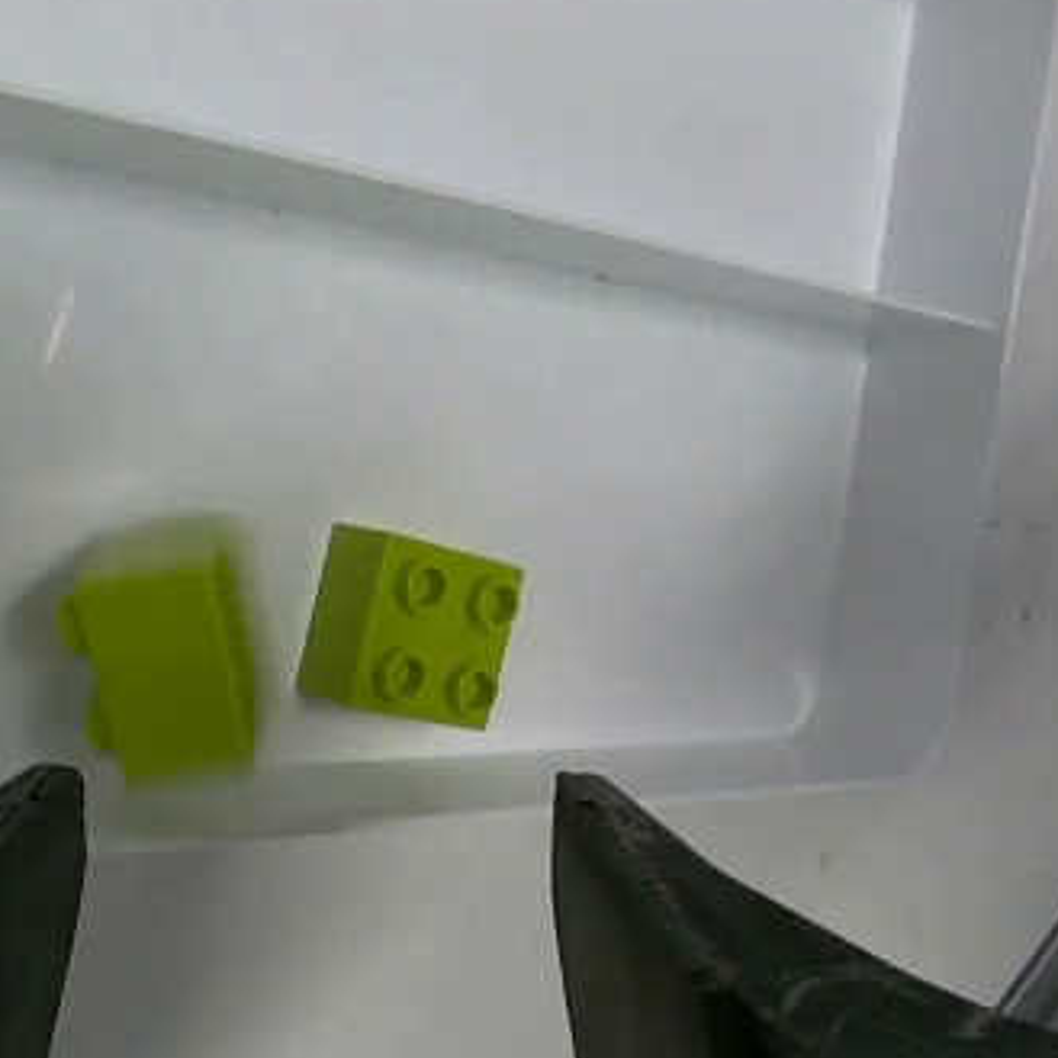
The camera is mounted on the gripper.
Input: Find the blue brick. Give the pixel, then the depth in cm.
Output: Not in view
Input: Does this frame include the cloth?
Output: No
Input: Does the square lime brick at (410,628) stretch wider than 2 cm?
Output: Yes
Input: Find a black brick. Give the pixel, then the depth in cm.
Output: No black brick visible
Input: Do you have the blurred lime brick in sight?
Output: Yes
